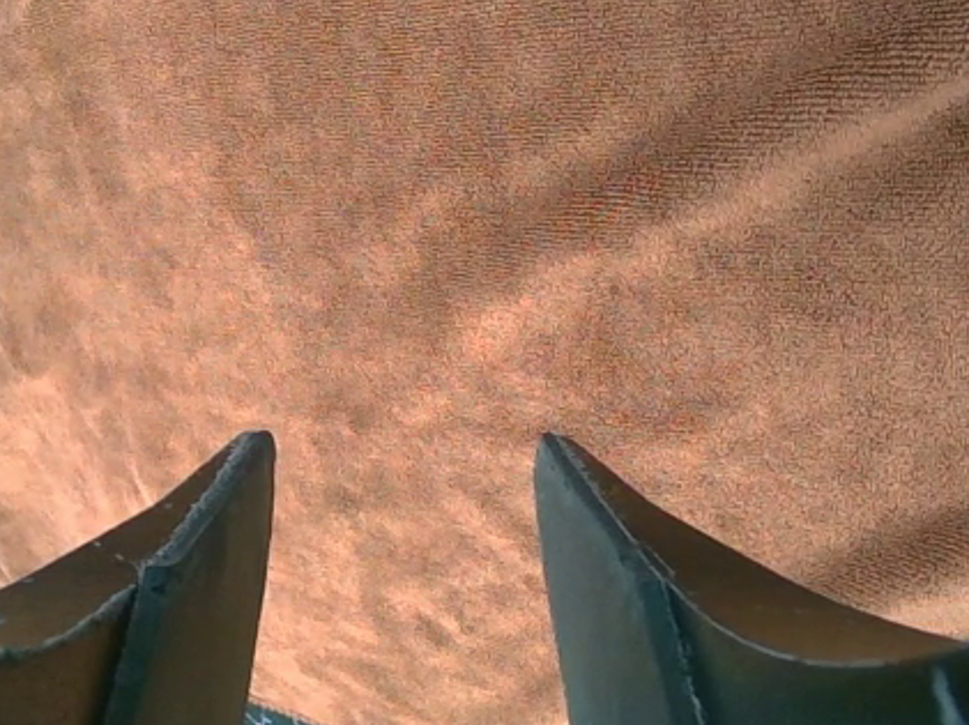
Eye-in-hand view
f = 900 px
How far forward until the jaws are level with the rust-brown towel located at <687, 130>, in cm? 7 centimeters
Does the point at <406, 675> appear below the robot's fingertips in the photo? yes
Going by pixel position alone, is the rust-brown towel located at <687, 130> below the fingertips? no
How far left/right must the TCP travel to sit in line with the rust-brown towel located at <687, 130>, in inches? 2 inches right
